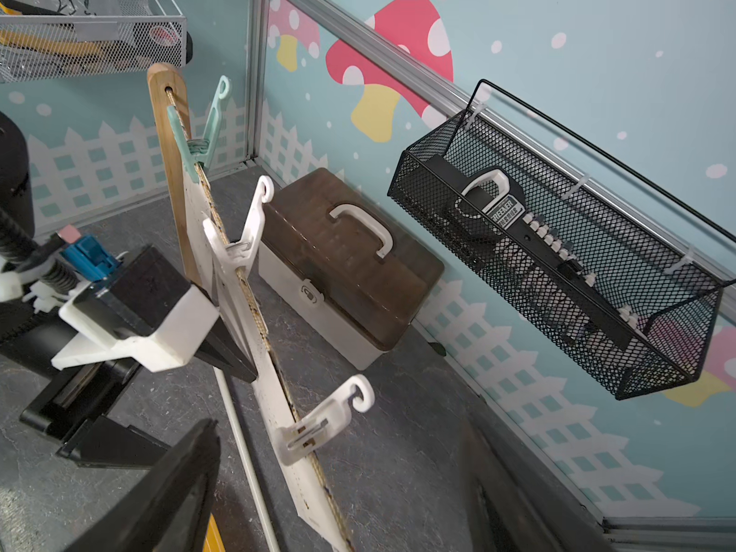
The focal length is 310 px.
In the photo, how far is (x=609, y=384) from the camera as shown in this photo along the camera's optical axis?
392 mm

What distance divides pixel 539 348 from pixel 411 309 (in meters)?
0.294

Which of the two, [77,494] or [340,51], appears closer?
[77,494]

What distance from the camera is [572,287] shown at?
0.414 metres

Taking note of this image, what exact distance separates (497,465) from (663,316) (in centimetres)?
50.5

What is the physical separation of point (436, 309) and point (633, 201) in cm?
39.2

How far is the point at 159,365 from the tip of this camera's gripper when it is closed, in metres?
0.095

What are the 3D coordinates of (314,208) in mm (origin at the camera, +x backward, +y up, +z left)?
(-546, 114, 99)

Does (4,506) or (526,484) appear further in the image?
(4,506)

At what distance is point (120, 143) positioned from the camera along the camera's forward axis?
2.023 feet

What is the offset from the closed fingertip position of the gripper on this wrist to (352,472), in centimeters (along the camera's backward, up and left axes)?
(-45.0, -27.0, 2.0)

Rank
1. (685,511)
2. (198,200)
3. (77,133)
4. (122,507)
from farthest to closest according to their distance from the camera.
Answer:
1. (685,511)
2. (77,133)
3. (198,200)
4. (122,507)

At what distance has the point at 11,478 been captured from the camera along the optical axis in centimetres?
37.7

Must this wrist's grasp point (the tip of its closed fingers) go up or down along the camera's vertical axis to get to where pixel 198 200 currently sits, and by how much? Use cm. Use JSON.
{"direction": "up", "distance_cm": 10.4}

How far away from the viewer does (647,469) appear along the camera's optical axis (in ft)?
1.981

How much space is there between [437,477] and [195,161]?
625 millimetres

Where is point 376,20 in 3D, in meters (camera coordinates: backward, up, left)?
(-0.533, 0.416, -0.013)

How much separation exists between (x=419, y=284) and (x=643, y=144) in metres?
0.322

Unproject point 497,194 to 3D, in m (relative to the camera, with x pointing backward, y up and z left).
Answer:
(-0.456, 0.108, -0.179)

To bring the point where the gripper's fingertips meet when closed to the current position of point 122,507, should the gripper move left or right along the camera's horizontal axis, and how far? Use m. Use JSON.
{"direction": "left", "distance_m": 0.043}

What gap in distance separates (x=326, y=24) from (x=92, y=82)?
0.452m

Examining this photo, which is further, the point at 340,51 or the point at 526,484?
the point at 340,51

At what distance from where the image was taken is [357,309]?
1.700 ft

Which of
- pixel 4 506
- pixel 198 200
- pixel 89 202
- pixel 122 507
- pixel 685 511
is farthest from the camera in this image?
pixel 89 202

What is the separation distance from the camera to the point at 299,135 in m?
0.774

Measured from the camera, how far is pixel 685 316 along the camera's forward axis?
409 mm

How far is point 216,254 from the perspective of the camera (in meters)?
0.181
